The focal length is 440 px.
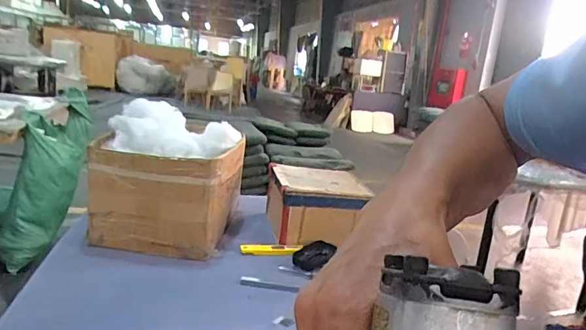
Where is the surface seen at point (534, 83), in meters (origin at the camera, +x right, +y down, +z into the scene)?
(0.172, -0.058, 0.316)

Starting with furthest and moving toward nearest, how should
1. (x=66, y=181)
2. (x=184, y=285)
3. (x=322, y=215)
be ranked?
1. (x=66, y=181)
2. (x=322, y=215)
3. (x=184, y=285)

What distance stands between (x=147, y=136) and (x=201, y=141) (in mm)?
125

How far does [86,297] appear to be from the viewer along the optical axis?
2.212 feet

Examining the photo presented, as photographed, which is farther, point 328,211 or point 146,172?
point 328,211

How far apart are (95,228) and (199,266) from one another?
0.216 meters

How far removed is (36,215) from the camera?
2266 millimetres

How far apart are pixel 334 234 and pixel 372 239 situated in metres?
0.737

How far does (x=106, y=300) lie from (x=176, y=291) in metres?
0.106

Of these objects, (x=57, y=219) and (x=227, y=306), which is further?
(x=57, y=219)

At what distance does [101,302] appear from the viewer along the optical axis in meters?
0.671

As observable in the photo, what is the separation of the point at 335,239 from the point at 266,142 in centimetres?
159.8

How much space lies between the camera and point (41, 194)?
88.01 inches

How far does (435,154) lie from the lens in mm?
325

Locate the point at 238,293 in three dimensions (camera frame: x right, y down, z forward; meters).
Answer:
(-0.091, 0.214, 0.739)

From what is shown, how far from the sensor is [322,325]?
186 mm

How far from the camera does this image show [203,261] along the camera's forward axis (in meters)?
0.832

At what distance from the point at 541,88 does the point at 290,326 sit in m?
0.499

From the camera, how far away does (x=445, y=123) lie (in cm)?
35.8

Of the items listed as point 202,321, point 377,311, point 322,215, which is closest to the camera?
point 377,311

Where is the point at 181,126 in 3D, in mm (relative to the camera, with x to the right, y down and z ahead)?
(-228, -78, 909)

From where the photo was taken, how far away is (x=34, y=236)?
2.294 meters
